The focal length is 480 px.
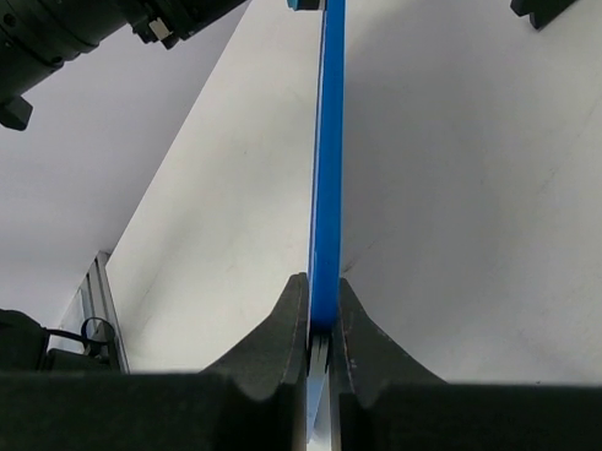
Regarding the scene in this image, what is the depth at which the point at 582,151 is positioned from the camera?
0.214 m

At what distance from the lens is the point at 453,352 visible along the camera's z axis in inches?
8.90

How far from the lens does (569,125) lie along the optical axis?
0.739 ft

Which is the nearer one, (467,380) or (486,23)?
(467,380)

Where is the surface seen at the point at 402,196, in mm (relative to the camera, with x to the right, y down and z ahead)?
(64, -18, 296)

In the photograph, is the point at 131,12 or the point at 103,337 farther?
the point at 103,337

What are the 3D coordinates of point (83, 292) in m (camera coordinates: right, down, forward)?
(-0.342, 0.106, 0.767)

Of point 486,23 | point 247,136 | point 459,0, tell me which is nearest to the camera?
point 486,23

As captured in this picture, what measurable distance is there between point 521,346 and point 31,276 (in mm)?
770

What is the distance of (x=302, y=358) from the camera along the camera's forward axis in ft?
0.287

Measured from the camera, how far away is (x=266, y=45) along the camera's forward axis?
0.585 m

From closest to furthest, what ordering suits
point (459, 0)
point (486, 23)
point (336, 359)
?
point (336, 359), point (486, 23), point (459, 0)

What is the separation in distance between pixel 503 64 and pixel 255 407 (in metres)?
0.285

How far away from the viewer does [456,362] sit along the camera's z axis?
8.75 inches

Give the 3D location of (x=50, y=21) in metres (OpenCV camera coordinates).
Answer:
(-0.124, -0.101, 0.244)

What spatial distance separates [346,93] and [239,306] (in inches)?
7.74

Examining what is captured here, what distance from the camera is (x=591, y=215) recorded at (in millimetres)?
200

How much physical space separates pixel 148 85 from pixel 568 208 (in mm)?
679

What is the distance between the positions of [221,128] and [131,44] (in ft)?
0.811

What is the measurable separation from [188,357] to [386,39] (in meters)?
0.319

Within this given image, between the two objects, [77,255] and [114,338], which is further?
[77,255]

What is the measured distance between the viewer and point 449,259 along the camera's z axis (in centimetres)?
25.0

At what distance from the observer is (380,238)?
0.296 metres
